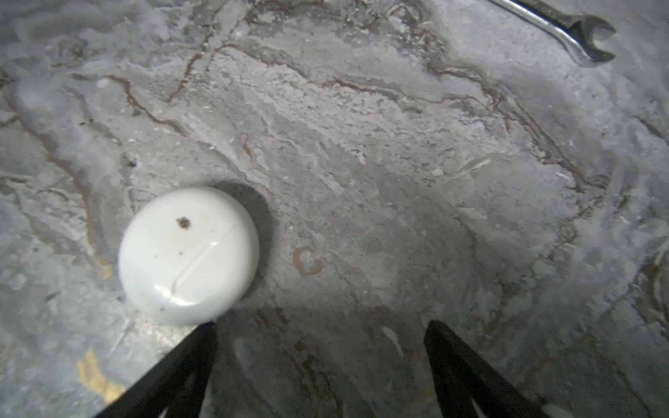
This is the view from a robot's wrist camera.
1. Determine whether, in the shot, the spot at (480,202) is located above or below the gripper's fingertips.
The spot at (480,202) appears above the gripper's fingertips in the shot.
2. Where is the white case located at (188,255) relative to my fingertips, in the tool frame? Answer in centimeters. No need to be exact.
Move 5 centimeters left, 3 centimeters up and 1 centimeter forward.
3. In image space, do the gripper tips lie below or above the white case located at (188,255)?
The gripper tips appear below the white case located at (188,255) in the picture.
